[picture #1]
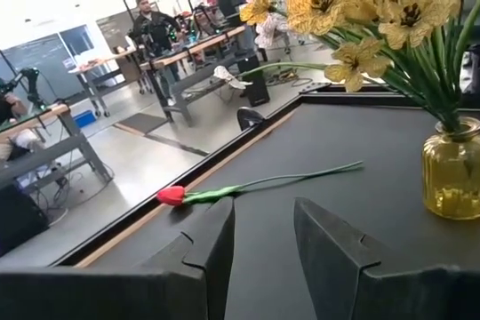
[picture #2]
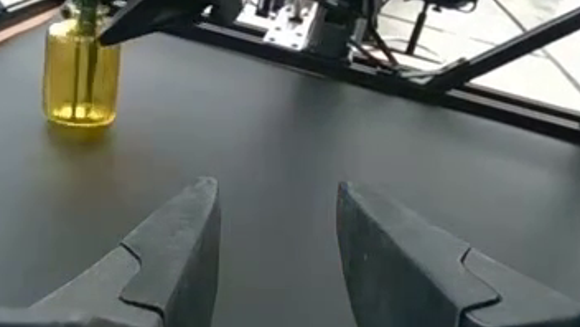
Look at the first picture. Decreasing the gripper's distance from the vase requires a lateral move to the right.
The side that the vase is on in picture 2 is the left.
